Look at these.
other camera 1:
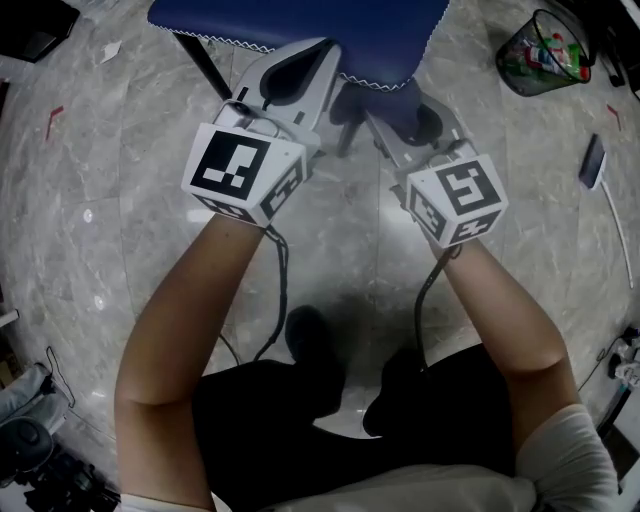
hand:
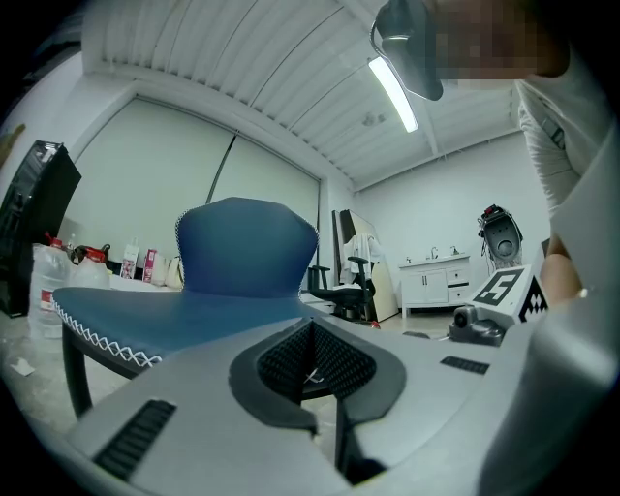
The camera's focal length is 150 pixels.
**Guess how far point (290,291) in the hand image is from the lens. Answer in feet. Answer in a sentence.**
As far as I can tell, point (290,291) in the hand image is 1.5 ft from the camera.

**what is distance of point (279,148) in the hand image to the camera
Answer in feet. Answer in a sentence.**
Point (279,148) in the hand image appears at a camera distance of 7.0 ft.

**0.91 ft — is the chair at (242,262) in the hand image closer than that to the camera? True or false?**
False.

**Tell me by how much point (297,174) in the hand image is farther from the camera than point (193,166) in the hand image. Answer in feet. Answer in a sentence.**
The depth gap between point (193,166) in the hand image and the farther point (297,174) in the hand image is 3.9 ft.

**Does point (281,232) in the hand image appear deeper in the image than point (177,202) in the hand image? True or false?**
False.

